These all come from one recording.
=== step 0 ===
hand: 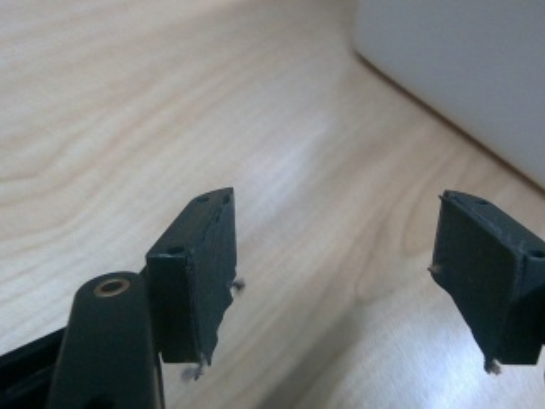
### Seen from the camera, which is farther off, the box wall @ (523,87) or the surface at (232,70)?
The surface at (232,70).

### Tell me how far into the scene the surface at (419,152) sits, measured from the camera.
16.7 cm.

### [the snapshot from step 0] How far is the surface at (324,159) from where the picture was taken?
16.2 cm.

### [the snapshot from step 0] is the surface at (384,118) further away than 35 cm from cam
No.

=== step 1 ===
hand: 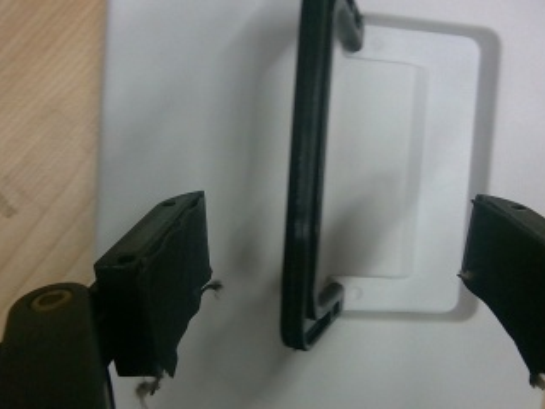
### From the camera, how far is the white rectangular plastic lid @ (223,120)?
13.8 cm.

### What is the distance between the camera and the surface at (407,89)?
13.8 cm.

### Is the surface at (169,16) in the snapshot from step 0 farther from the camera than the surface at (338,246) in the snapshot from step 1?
Yes.

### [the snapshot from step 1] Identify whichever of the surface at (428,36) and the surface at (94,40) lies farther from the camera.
The surface at (94,40).

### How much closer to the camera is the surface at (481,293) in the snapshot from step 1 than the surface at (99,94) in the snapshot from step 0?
8.2 cm.

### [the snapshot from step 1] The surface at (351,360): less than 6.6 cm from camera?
No.

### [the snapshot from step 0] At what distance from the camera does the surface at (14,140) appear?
15.7 cm.

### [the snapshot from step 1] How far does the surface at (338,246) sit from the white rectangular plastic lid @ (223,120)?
6.3 cm.

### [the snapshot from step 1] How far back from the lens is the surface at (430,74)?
13.8 cm.

